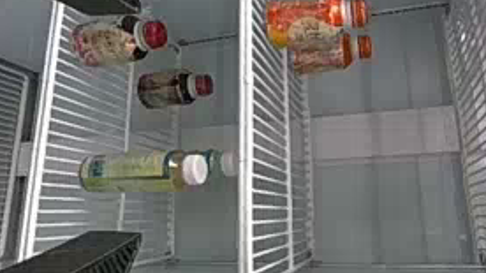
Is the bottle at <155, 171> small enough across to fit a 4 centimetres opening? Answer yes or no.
No
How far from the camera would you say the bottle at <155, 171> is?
The bottle at <155, 171> sits about 504 millimetres away.
